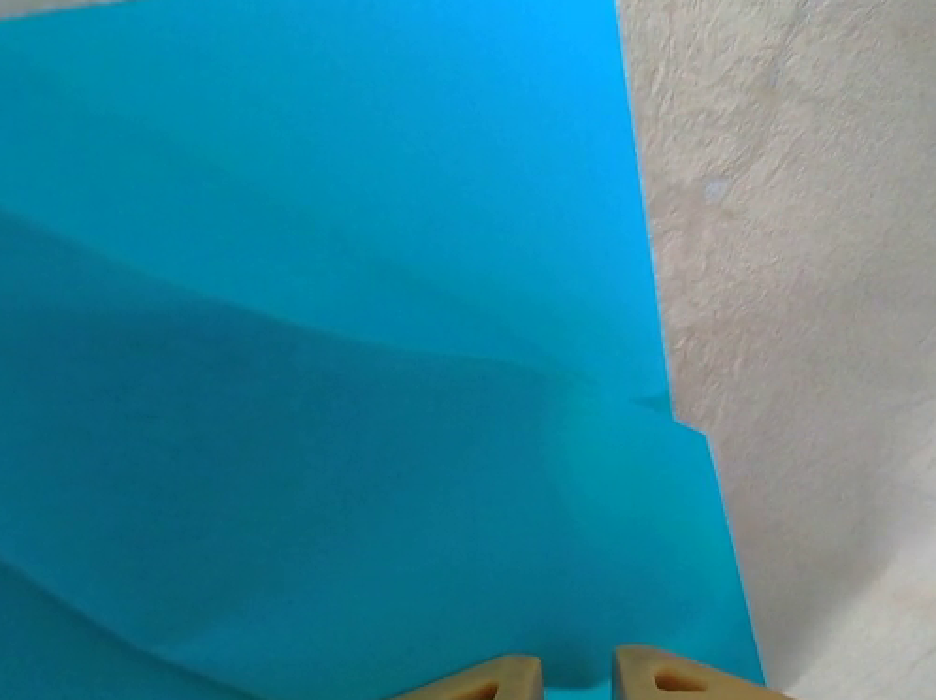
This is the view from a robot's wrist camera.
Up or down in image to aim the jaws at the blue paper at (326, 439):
up
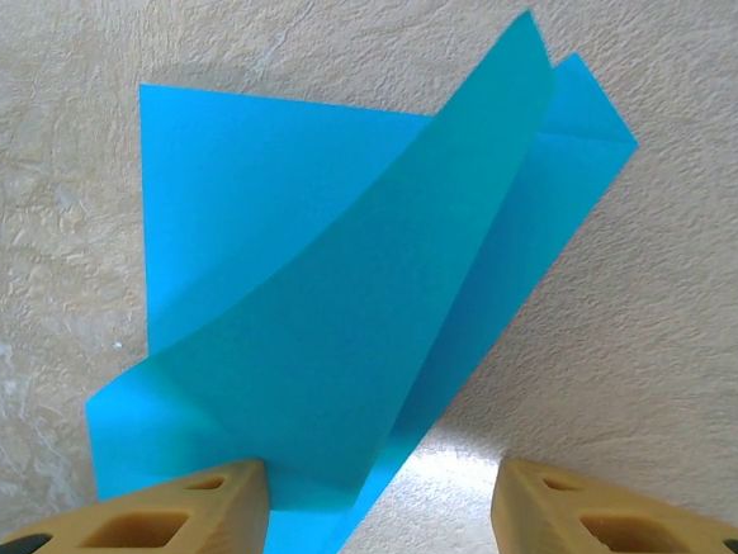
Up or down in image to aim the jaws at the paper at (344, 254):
up
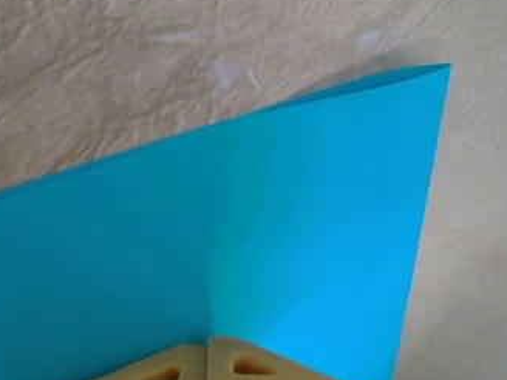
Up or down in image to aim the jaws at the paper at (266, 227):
up
